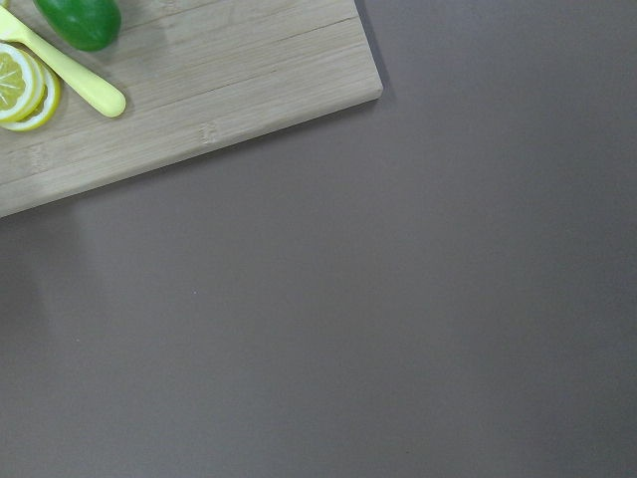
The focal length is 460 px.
[request] The pale wooden cutting board seen at <198, 111> — depth? Measure in cm. Format: JSON
[reply] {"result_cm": 36.0}
[request] distance camera the yellow plastic knife seen at <71, 73>
Measure in cm. Format: JSON
[reply] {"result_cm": 34.8}
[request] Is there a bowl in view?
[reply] No, there isn't one.
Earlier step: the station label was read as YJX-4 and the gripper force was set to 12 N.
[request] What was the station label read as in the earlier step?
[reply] It was YJX-4.
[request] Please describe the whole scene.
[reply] A pale wooden board sits at the upper left of a plain dark grey-brown surface. On it are yellow citrus slices, something with a pale yellow handle, and a shiny green item that looks like a fruit or vegetable. The rest of the surface is empty.
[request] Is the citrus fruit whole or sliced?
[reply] The citrus fruit has been cut into round slices.
